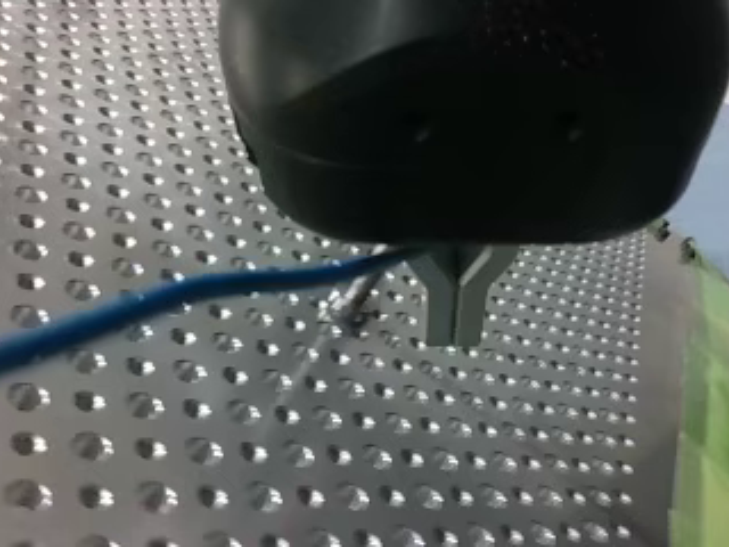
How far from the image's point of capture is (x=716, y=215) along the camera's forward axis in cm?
74.3

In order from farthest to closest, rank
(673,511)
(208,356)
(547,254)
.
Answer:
(547,254) > (673,511) > (208,356)

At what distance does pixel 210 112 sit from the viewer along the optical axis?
1.137ft

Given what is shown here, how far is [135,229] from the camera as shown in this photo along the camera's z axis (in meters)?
0.247

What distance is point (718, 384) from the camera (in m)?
0.411

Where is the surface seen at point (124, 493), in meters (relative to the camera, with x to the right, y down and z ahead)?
(-0.057, 0.052, 0.167)

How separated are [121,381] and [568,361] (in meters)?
0.219

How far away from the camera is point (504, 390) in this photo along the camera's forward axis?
28.4cm

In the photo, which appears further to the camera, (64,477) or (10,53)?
(10,53)

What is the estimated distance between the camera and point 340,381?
240mm

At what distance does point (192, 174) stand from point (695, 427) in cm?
27.7

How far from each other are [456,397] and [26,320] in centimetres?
14.9

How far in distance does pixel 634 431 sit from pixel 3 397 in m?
0.257

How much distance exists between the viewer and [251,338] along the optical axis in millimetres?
232

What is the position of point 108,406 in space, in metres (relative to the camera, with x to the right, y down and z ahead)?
(-0.067, 0.035, 0.184)

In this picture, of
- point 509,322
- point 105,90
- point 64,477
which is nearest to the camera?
point 64,477

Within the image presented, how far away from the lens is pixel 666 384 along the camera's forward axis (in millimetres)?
372

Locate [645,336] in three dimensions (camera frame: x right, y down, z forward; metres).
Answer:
(0.170, 0.038, 0.411)

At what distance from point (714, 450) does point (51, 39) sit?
0.371 meters

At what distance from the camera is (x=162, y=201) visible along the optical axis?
270 millimetres

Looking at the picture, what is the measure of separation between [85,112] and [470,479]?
0.208 m

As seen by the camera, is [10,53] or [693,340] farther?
[693,340]

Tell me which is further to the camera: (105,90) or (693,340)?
(693,340)
